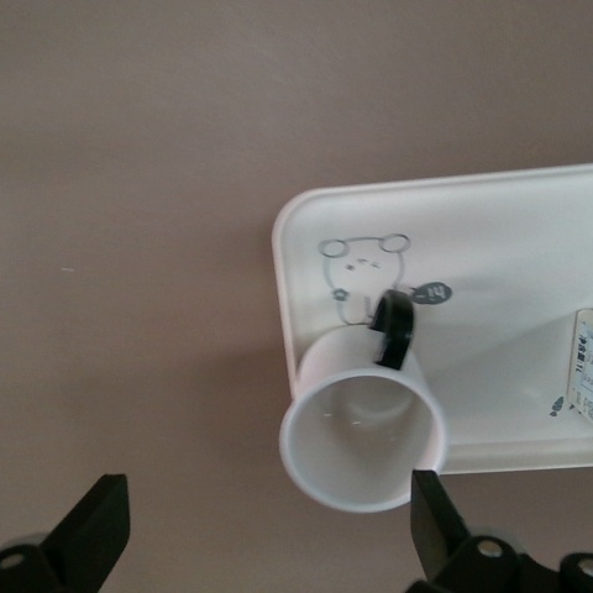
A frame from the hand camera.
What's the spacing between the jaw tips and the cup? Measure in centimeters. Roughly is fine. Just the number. 21
